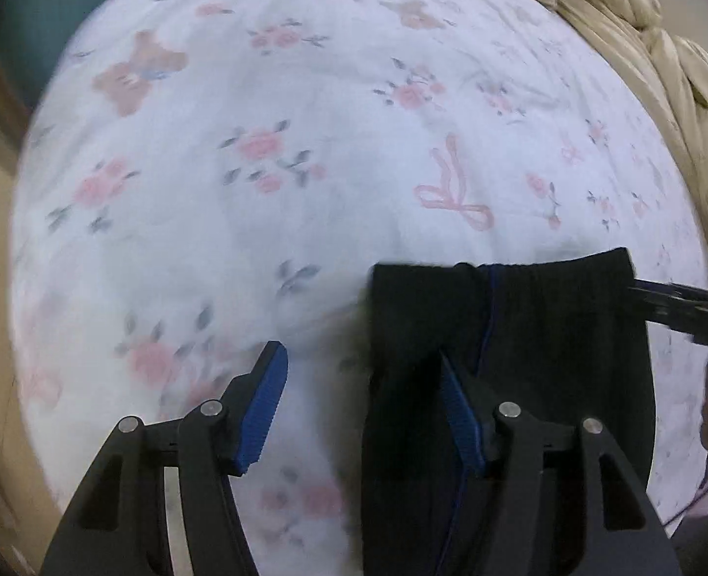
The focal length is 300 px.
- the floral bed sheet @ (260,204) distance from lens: 13.1 centimeters
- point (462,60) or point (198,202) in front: Point (198,202)
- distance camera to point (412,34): 18.3 centimeters
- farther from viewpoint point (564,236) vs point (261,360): Point (564,236)
